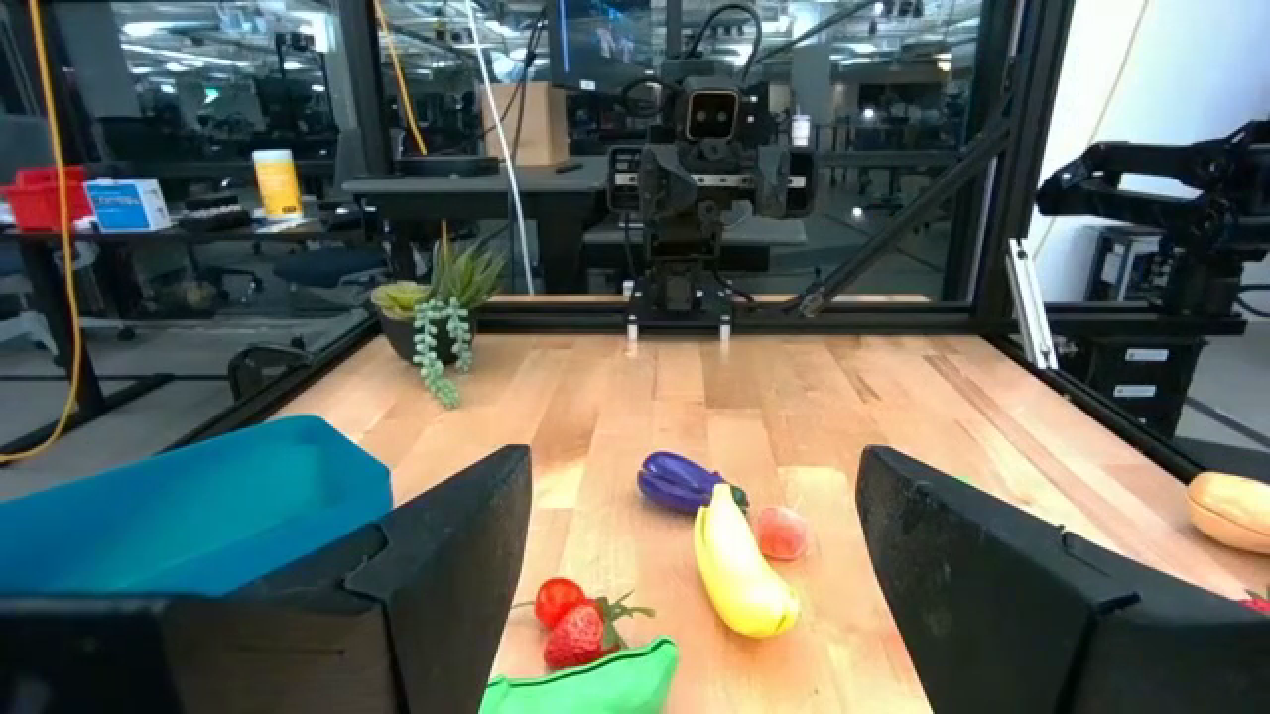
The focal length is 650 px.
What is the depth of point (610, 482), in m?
0.449
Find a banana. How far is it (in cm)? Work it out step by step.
Pixel: (751, 595)
Edges: (705, 585), (759, 552)
Size in the image = sqrt((759 - 705)^2 + (585 - 552)^2) = 63 px
Physical size ≈ 3.1 cm
Distance from the camera = focal length * physical size / size in the image = 650 * 3.1 / 63 = 32.0 cm
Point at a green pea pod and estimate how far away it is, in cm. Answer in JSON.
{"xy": [620, 685], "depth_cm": 25.3}
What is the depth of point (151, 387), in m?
2.703
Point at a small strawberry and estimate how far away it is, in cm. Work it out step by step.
Pixel: (584, 637)
Edges: (544, 652), (641, 607)
Size in the image = sqrt((641 - 544)^2 + (652 - 607)^2) = 107 px
Physical size ≈ 4.8 cm
Distance from the camera = focal length * physical size / size in the image = 650 * 4.8 / 107 = 29.2 cm
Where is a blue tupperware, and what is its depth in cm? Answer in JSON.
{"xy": [195, 518], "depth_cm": 37.4}
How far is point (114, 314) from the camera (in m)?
3.381
